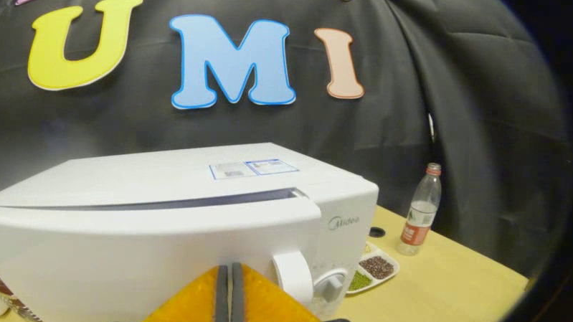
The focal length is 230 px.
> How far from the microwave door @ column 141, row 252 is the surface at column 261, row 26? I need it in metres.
0.719
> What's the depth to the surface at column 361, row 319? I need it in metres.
0.286
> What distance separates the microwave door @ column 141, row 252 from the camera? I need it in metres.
0.115
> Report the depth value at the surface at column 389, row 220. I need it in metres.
0.643
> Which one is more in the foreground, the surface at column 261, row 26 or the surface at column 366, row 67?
surface at column 261, row 26
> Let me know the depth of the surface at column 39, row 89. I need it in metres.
0.297
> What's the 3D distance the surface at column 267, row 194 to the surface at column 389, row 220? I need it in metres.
0.602
